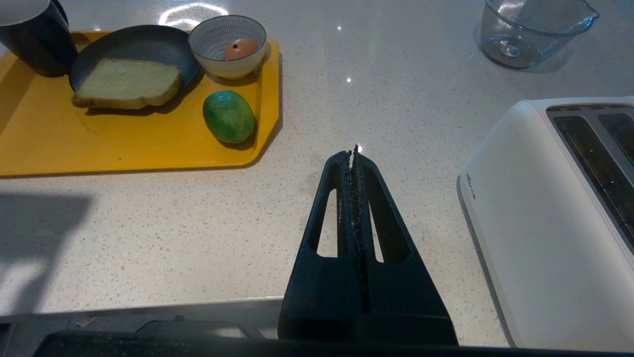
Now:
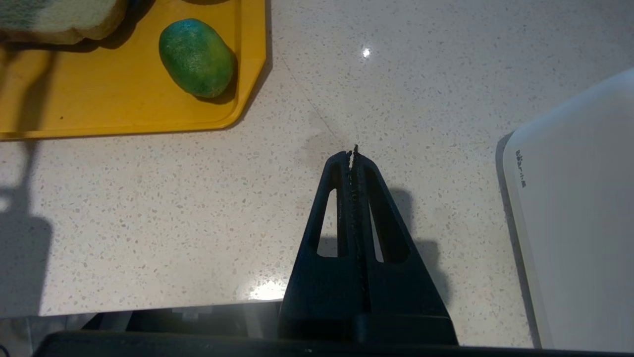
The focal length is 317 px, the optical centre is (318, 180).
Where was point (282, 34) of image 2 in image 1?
[290, 105]
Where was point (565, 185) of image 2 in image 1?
[498, 187]
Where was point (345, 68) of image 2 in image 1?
[337, 127]
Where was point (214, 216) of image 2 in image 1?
[233, 230]
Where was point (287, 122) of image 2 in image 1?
[292, 163]
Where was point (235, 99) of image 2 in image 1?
[253, 146]
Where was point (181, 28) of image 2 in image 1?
[221, 94]
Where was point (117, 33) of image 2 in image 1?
[170, 103]
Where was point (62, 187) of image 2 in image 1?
[112, 208]
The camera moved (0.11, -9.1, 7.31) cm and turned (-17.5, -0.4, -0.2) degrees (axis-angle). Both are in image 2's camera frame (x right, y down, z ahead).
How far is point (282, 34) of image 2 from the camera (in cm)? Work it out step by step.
Same point in image 1: (290, 105)
Lens distortion: small
With the camera's turn undone = (290, 105) rotated by (17.5, 0.4, 0.2) degrees = (289, -9)
Disparity in y = -9 - 34 = -43 px
Pixels from centre = -9 - 180 = -189 px
Depth = (focal length * move down - pixels from centre * move ahead) / disparity = (317 * (-9.1) - (-189) * 7.31) / (-43) = (-2884.7 - (-1381.59)) / (-43) = -1503.11 / (-43) = 35.0 cm
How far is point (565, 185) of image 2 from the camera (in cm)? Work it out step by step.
Same point in image 1: (498, 187)
Lens distortion: small
With the camera's turn undone = (498, 187) rotated by (17.5, 0.4, 0.2) degrees = (509, 88)
Disparity in y = 88 - 185 = -97 px
Pixels from centre = 88 - 180 = -92 px
Depth = (focal length * move down - pixels from centre * move ahead) / disparity = (317 * (-9.1) - (-92) * 7.31) / (-97) = (-2884.7 - (-672.52)) / (-97) = -2212.18 / (-97) = 22.8 cm
